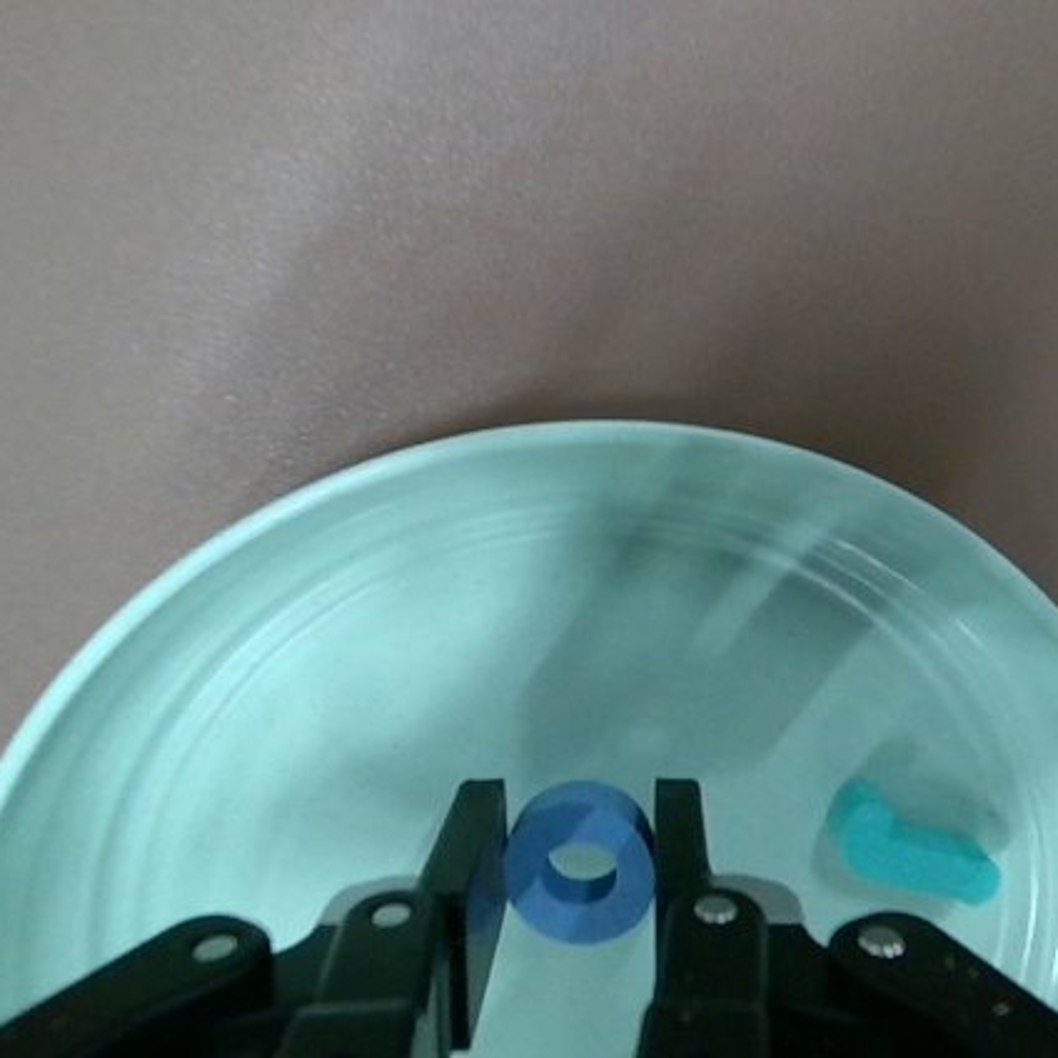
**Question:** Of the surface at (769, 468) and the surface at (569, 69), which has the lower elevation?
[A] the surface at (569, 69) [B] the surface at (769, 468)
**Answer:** [A]

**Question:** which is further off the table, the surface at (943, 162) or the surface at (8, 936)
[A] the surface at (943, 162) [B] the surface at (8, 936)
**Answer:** [B]

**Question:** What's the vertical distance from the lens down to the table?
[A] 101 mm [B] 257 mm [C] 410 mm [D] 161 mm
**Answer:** [D]

